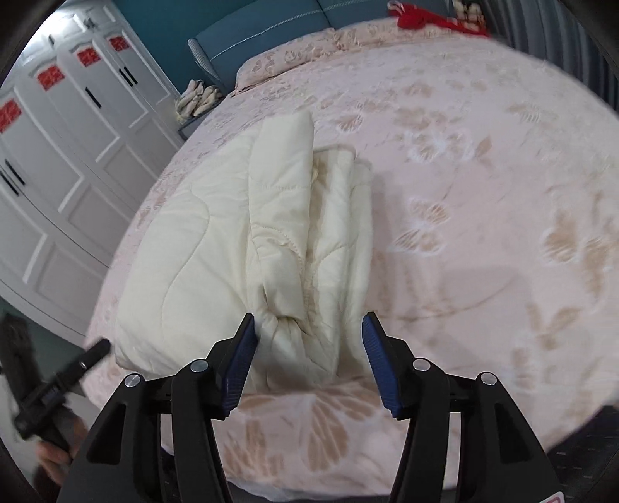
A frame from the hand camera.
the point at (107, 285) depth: 47cm
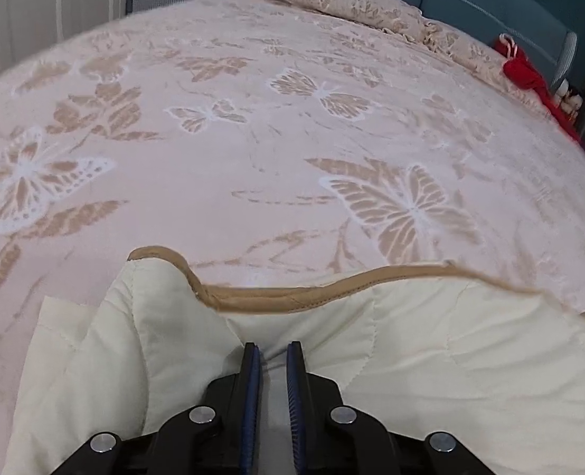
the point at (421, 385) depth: 13cm
